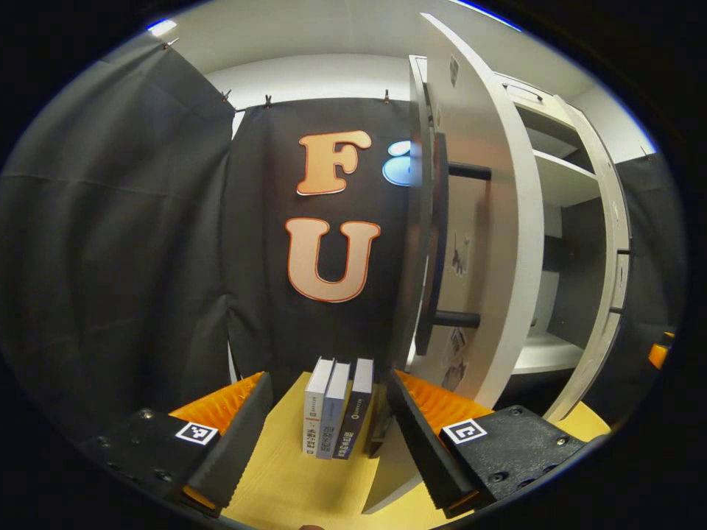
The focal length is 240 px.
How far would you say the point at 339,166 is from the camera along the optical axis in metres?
0.72

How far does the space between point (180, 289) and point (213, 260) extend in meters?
0.16

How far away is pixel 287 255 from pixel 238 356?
44.8cm

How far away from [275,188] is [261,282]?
371mm

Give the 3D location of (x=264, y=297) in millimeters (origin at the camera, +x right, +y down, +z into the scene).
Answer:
(-300, 127, 750)

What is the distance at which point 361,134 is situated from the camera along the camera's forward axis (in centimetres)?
71.1

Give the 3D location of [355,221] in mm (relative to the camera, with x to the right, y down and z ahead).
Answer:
(7, -152, 710)

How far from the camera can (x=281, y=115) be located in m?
0.75

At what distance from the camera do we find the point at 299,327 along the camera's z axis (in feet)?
2.43

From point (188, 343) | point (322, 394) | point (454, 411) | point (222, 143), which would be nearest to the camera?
point (454, 411)

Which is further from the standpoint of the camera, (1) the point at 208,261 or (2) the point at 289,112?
(2) the point at 289,112

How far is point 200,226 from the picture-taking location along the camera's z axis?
1.937ft

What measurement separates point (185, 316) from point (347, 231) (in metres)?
0.57

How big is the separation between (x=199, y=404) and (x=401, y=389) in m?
0.11

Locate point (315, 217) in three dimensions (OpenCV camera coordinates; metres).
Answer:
(-0.118, -0.171, 0.723)

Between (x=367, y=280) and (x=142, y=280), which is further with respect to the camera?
(x=367, y=280)

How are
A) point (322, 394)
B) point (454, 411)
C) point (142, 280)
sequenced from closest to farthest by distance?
point (454, 411)
point (322, 394)
point (142, 280)

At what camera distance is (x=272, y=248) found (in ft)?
2.44

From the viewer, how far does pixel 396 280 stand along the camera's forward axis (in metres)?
0.71

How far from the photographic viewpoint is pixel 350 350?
73.0 cm

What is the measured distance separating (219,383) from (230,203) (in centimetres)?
71.8

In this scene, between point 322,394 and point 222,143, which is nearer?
point 322,394

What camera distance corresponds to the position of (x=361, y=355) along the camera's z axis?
72.8 cm
